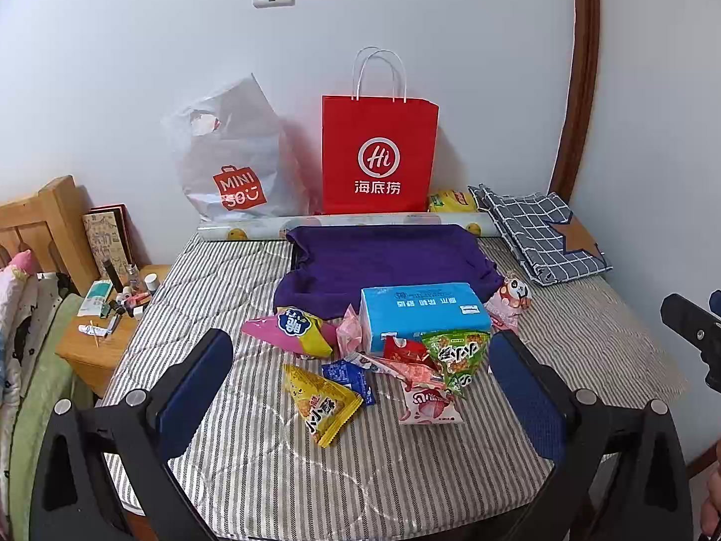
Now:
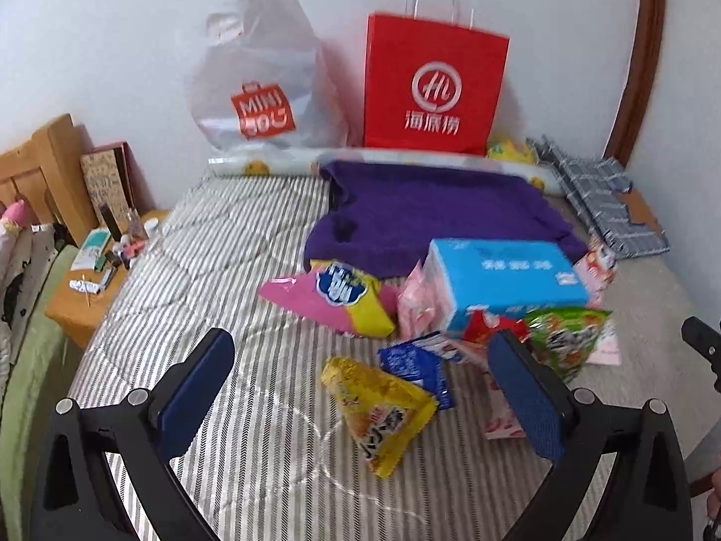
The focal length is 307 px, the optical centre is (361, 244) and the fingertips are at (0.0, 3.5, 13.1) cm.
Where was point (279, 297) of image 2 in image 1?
[254, 332]
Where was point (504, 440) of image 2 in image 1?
[416, 426]
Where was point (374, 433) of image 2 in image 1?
[314, 414]
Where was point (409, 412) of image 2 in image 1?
[339, 403]
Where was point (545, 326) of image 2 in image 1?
[437, 344]
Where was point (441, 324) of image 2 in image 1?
[366, 347]
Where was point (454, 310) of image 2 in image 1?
[371, 337]
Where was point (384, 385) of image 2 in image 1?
[320, 383]
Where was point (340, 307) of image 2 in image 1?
[294, 337]
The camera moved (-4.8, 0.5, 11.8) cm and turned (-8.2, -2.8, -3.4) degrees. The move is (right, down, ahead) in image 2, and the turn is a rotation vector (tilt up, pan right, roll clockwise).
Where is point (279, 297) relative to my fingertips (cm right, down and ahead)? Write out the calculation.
In image 1: (254, 332)
Lens distortion: too large to triangulate
Estimated depth ≈ 22.1 cm
Right of the camera ≈ -6.1 cm
Down from the camera ≈ 4.0 cm
From the fingertips = (right, down, depth) - fingertips = (-6.1, 4.0, 22.1) - (0.0, 3.5, 13.1) = (-6.1, 0.5, 9.0) cm
Between the fingers? no
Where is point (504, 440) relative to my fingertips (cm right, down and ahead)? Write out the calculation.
In image 1: (416, 426)
Lens distortion: too large to triangulate
Estimated depth ≈ 18.4 cm
Right of the camera ≈ 11.1 cm
Down from the camera ≈ 15.3 cm
From the fingertips = (right, down, depth) - fingertips = (11.1, 15.3, 18.4) - (0.0, 3.5, 13.1) = (11.1, 11.8, 5.3) cm
Between the fingers? no
